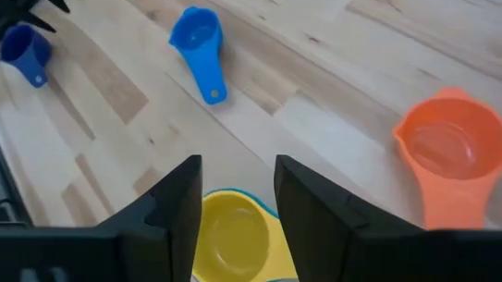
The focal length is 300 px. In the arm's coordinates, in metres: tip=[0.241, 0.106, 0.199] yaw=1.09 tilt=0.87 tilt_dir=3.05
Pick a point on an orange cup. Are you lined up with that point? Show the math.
Orange cup: at (448, 133)
Spot straight below the gripper: (313, 221)
Error right in the image ≈ 0.125 m
Error up in the image ≈ 0.068 m
Image right, in the arm's axes = (cos(yaw), sin(yaw)) = (cos(1.09), sin(1.09)) = (0.462, 0.887)
Image up, in the arm's axes = (-sin(yaw), cos(yaw)) = (-0.887, 0.462)
Move = error right × image right + error up × image up = 0.125 × (0.462, 0.887) + 0.068 × (-0.887, 0.462) = (-0.003, 0.142) m
Goal = tip + move = (0.241, 0.106) + (-0.003, 0.142) = (0.238, 0.248) m
Length of the move = √((-0.003)² + 0.142²) = 0.142 m
Lined up (within 0.02 m)? 0.142 ≥ 0.02, so no
